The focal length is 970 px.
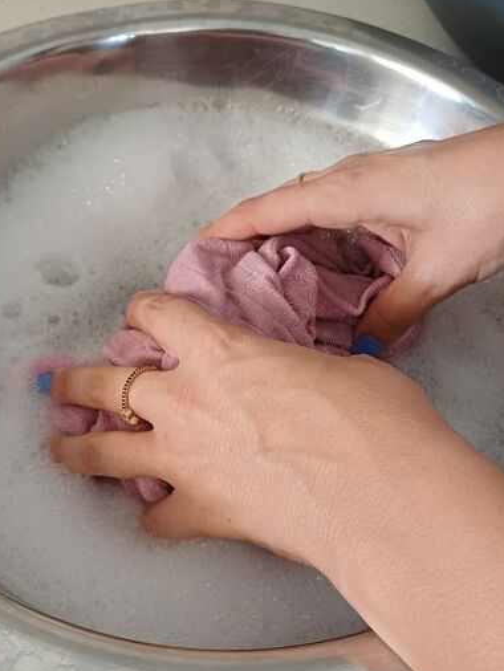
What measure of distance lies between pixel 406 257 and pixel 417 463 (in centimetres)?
19

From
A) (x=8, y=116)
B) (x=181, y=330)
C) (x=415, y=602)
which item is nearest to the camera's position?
(x=415, y=602)

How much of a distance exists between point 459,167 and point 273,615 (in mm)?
245

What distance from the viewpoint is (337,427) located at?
38 cm

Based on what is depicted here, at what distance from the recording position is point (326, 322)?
544mm

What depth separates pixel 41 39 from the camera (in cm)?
61

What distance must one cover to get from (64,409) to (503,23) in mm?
352

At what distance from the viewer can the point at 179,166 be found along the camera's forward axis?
25.9 inches

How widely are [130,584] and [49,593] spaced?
0.13 ft

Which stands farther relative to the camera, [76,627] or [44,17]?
[44,17]

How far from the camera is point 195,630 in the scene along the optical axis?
47 centimetres

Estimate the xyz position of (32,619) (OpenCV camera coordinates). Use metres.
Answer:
(-0.09, 0.11, 0.40)

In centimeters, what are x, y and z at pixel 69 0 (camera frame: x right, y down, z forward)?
(-14, -25, 71)

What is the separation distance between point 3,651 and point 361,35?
1.46 ft

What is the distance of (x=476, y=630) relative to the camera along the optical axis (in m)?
0.33

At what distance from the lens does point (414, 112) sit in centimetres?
65

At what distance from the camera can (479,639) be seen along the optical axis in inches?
12.9

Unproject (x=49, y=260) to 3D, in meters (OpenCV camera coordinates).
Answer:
(-0.13, -0.05, 0.62)

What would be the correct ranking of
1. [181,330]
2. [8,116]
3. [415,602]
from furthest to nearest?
1. [8,116]
2. [181,330]
3. [415,602]

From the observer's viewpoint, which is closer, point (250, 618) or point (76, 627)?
point (76, 627)

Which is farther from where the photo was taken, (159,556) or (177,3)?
(177,3)

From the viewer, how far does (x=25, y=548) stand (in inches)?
19.4

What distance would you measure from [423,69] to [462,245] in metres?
0.18
